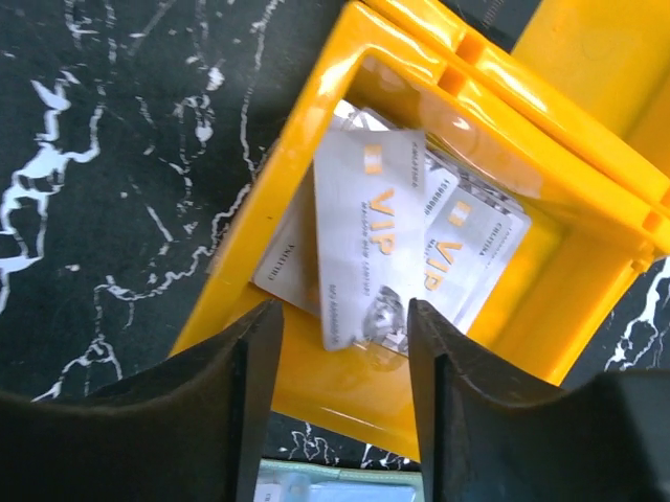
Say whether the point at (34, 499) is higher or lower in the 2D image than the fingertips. The point at (34, 499) is lower in the 2D image.
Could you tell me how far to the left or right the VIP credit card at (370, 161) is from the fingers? Laterally, the VIP credit card at (370, 161) lies away from the gripper tips by 1.0 centimetres to the right.
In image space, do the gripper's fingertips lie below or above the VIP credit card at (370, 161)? The gripper's fingertips appear below the VIP credit card at (370, 161) in the image.
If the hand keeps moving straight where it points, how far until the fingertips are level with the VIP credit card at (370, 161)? Counting only the direction the gripper points, the VIP credit card at (370, 161) is ahead of the jaw tips by 6.8 centimetres.
